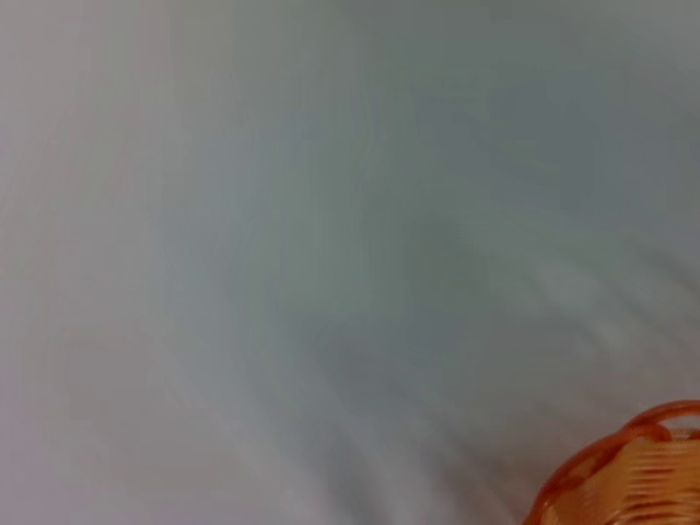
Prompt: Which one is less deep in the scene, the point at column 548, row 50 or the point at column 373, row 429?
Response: The point at column 373, row 429

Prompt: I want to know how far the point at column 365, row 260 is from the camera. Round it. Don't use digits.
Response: Twenty-three centimetres

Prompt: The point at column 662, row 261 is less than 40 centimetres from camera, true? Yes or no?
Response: Yes

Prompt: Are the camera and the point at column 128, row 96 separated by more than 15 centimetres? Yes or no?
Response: Yes

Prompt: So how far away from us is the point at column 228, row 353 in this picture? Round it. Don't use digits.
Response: Twenty-two centimetres

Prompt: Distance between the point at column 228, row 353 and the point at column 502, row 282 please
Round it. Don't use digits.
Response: Nine centimetres

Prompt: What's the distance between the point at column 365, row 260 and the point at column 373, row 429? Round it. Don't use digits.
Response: Six centimetres

